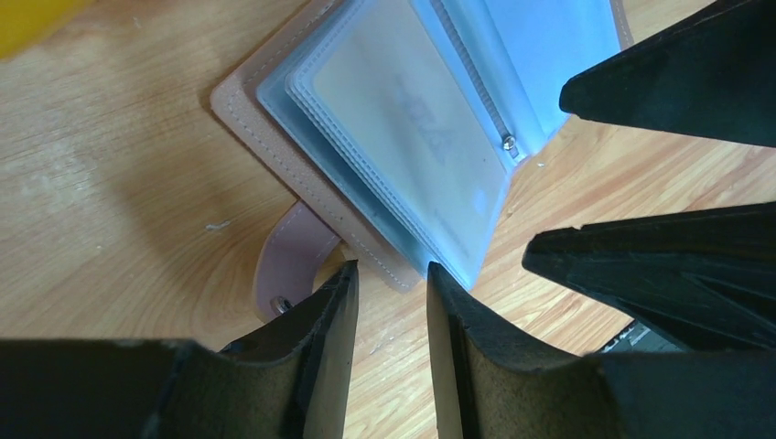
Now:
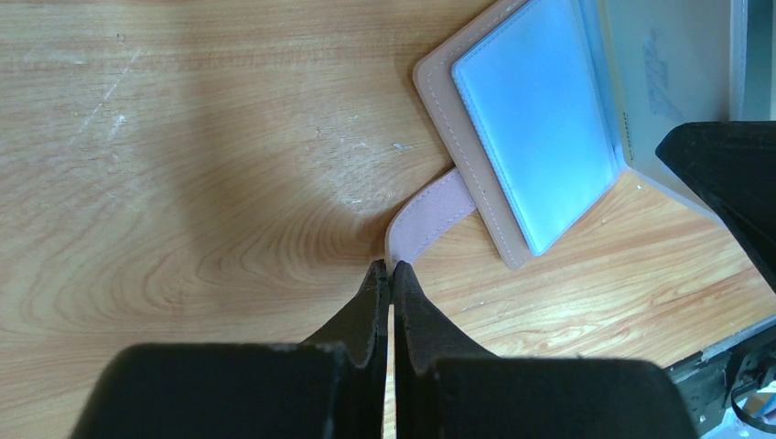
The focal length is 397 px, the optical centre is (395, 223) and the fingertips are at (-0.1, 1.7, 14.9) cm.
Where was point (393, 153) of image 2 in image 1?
[205, 238]
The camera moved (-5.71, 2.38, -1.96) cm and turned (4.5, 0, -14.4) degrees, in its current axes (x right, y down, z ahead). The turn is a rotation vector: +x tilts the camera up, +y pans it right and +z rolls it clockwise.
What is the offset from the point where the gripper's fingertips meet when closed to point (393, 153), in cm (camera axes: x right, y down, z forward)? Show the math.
In image 1: (205, 238)
Lens distortion: small
Without the rotation = (205, 238) rotated by (-4.5, 0, 14.4) degrees = (203, 221)
Shift in x = 203 − 393 = -190 px
Pixels from centre = 203 − 395 = -192 px
Depth = (focal length × move right − pixels from centre × move ahead) ÷ shift = (397 × (-5.71) − (-192) × (-1.96)) ÷ (-190) = (-2266.87 − 376.32) ÷ (-190) = -2643.19 ÷ (-190) = 13.9 cm
Right of the camera = (x − centre x) × depth ÷ focal length = (393 − 395) × 13.9 ÷ 397 = -0.1 cm
Down from the camera = (y − centre y) × depth ÷ focal length = (153 − 223) × 13.9 ÷ 397 = -2.5 cm
Offset = (right, down, depth) − fingertips = (-0.1, -2.5, 13.9) − (-0.1, 1.7, 14.9) = (0.0, -4.2, -1.0) cm
Would closing now pinch that exact spot? no
